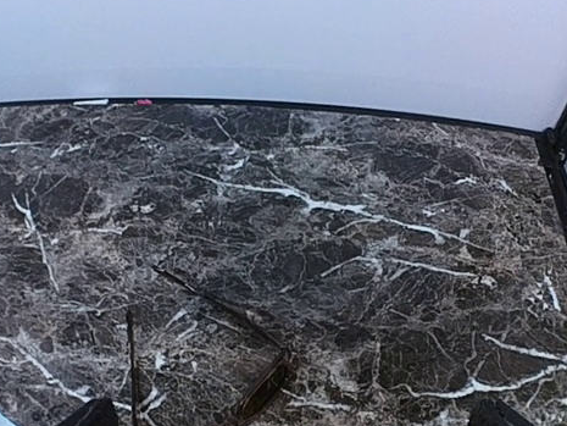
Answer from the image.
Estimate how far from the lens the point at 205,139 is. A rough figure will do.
It's 48 cm away.
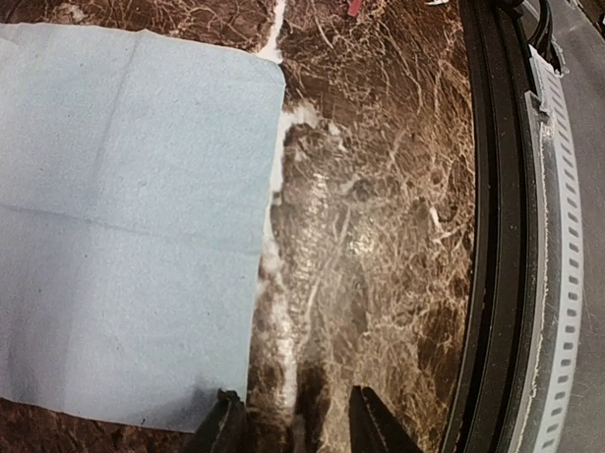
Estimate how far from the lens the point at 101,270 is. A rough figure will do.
It's 9 cm away.
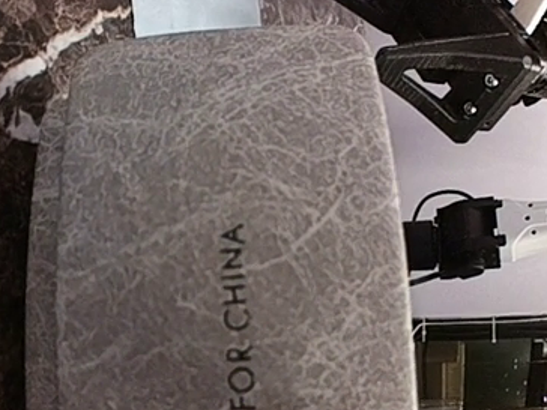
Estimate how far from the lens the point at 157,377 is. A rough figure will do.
It's 8 cm away.
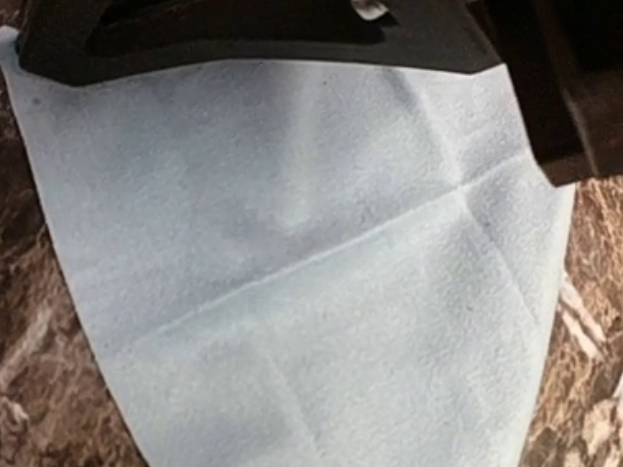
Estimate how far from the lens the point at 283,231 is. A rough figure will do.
It's 11 cm away.
